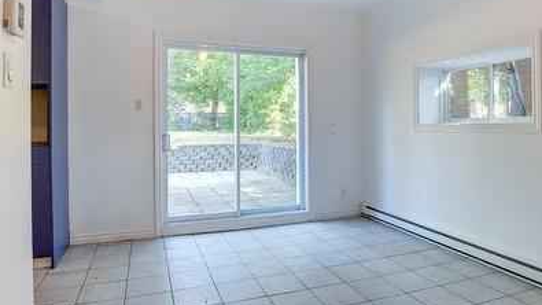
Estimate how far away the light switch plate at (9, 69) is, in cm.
131.6
